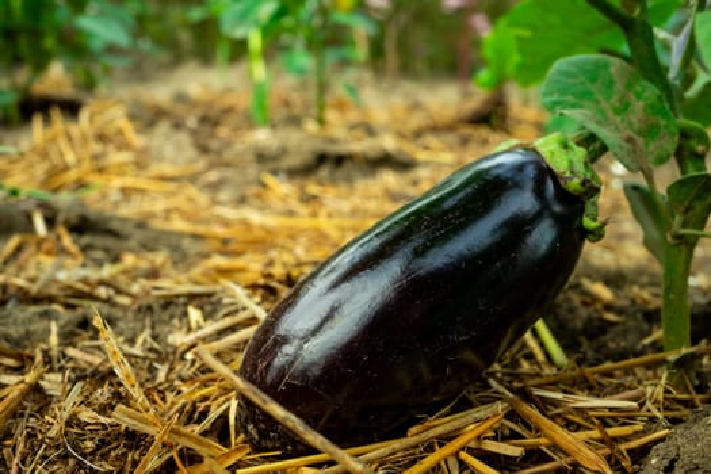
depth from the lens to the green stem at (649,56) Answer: Approx. 51.0cm
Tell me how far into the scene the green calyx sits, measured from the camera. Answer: Approx. 49.3cm
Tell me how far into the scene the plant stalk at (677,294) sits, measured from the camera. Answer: Approx. 52.6cm
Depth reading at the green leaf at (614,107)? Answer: Approx. 50.1cm
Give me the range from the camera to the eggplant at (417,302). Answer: Approx. 46.8cm
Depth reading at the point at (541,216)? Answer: Approx. 48.6cm
